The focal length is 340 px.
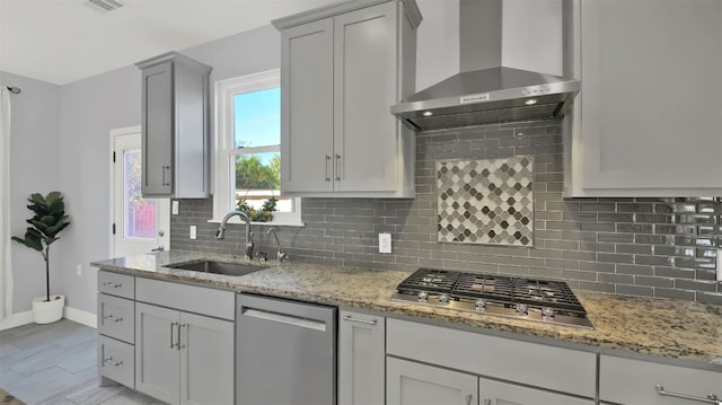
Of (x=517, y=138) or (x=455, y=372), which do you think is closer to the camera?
(x=455, y=372)

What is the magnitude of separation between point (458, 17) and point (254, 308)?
2.10m

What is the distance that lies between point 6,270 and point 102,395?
241cm

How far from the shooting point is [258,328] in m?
1.80

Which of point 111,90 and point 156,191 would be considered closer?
point 156,191

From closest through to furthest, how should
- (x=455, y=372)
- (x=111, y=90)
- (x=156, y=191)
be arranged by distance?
(x=455, y=372)
(x=156, y=191)
(x=111, y=90)

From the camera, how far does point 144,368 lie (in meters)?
2.27

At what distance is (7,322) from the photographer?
371cm

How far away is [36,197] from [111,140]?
3.91 feet

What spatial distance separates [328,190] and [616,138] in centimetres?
145

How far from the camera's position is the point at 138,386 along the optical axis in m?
2.31

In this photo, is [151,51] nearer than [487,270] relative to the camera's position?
No

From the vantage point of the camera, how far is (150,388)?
2.25 metres

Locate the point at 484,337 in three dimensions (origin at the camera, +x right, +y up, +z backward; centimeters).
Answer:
(49, -54, -134)

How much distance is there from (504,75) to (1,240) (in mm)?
5109

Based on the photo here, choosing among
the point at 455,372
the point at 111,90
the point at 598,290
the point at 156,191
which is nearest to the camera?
the point at 455,372

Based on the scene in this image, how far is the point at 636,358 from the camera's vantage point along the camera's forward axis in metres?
1.14

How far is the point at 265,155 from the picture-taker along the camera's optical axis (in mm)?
2805

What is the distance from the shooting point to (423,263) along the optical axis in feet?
7.02

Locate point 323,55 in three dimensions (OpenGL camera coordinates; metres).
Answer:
(-0.23, 0.90, -2.06)

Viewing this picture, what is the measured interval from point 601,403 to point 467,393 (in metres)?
0.46

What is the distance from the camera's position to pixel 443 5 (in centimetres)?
210

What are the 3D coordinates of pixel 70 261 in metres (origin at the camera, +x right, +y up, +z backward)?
(-3.54, -0.71, -4.09)
